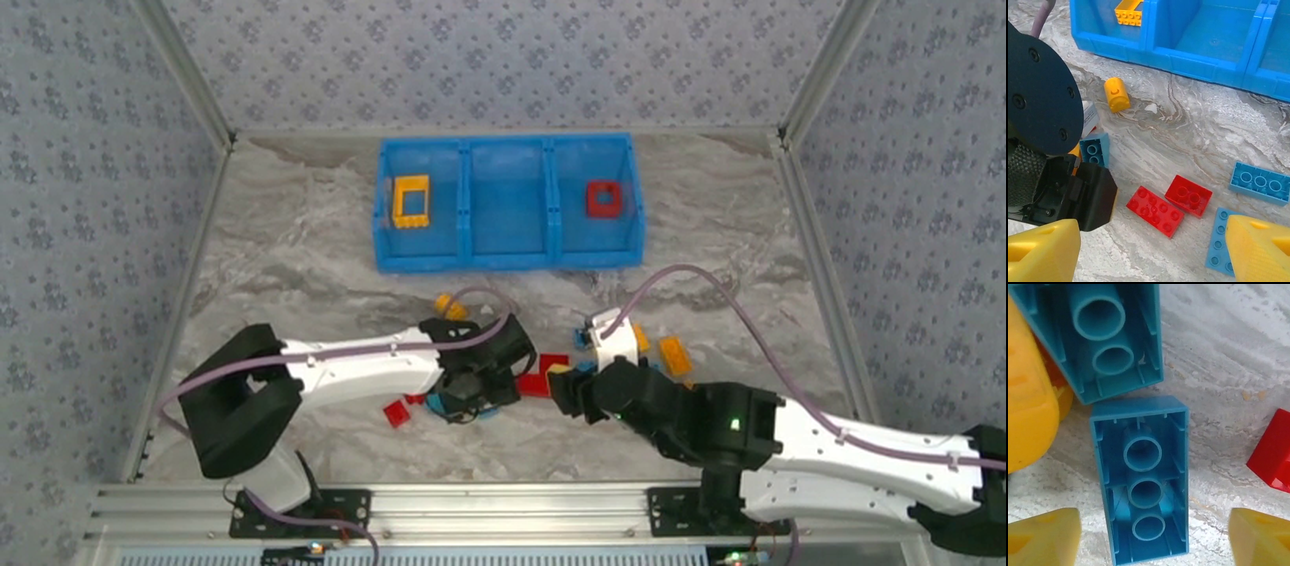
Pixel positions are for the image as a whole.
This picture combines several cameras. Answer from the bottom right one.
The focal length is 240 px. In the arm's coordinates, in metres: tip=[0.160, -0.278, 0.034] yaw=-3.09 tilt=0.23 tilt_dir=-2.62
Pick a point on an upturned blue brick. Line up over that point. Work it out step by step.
Upturned blue brick: pixel (1138, 479)
Spot straight below the gripper: (1154, 521)
Error right in the image ≈ -0.006 m
Error up in the image ≈ 0.020 m
Image right, in the arm's axes = (cos(yaw), sin(yaw)) = (cos(-3.09), sin(-3.09)) = (-0.999, -0.052)
Image up, in the arm's axes = (-sin(yaw), cos(yaw)) = (0.052, -0.999)
Move = error right × image right + error up × image up = -0.006 × (-0.999, -0.052) + 0.020 × (0.052, -0.999) = (0.007, -0.020) m
Target = tip + move = (0.160, -0.278) + (0.007, -0.020) = (0.167, -0.298) m
Distance to move = √(0.007² + (-0.020)²) = 0.021 m
Lined up already (within 0.02 m)? 0.021 ≥ 0.02, so no
